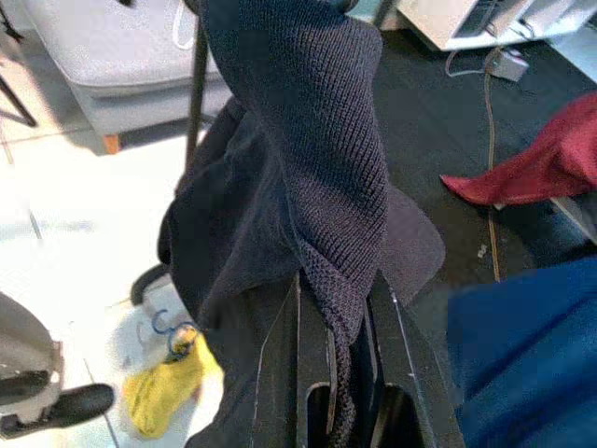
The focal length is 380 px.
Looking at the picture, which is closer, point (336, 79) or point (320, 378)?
point (320, 378)

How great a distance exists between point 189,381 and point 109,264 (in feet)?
1.13

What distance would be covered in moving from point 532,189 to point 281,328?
1.29m

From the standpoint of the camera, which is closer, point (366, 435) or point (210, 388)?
point (366, 435)

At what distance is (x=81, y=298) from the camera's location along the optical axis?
2.762 ft

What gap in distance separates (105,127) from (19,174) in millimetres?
269

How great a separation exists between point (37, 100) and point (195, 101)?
0.85m

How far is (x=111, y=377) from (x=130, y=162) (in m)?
0.56

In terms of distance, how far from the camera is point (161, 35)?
2.815 ft

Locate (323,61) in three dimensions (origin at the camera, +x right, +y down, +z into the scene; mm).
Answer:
(6, -37, 88)

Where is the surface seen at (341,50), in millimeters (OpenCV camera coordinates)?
(10, -40, 89)

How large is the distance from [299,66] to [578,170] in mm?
1206

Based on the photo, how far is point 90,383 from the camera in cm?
76.9

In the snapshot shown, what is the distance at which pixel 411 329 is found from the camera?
0.08 metres

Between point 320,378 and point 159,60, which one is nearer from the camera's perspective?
point 320,378

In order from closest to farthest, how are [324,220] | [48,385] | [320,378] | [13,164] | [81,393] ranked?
[320,378] → [324,220] → [48,385] → [81,393] → [13,164]

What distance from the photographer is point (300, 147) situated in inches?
3.61

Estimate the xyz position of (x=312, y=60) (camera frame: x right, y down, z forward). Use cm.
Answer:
(0.3, -3.8, 8.9)

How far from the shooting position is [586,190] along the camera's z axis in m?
1.03

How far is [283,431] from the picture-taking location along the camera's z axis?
63mm

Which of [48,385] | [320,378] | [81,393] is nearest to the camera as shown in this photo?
[320,378]

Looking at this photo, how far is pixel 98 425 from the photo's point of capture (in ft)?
2.41

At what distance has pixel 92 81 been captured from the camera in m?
0.77
